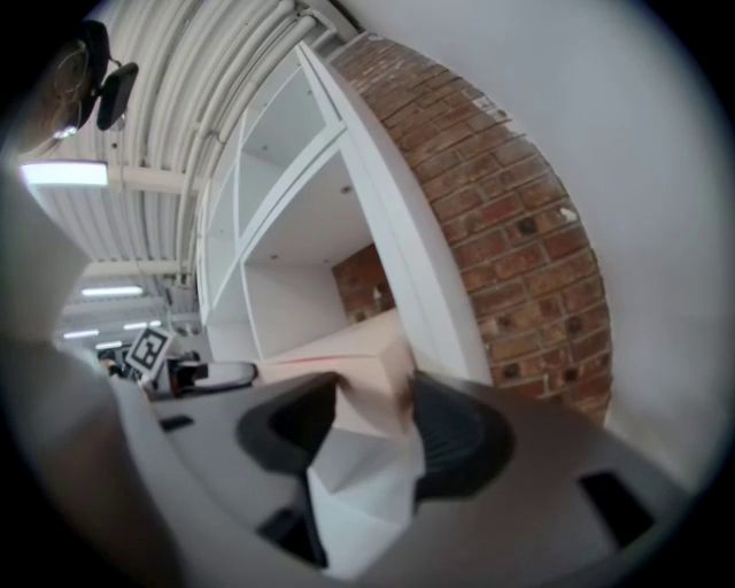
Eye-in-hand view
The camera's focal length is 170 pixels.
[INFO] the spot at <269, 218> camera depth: 20 cm
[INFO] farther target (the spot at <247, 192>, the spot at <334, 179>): the spot at <247, 192>
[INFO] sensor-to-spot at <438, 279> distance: 10 cm
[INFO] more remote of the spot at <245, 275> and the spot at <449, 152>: the spot at <449, 152>
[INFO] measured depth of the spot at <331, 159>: 14 cm
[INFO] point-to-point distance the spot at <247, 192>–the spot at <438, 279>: 43 cm
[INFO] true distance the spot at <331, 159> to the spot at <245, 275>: 24 cm
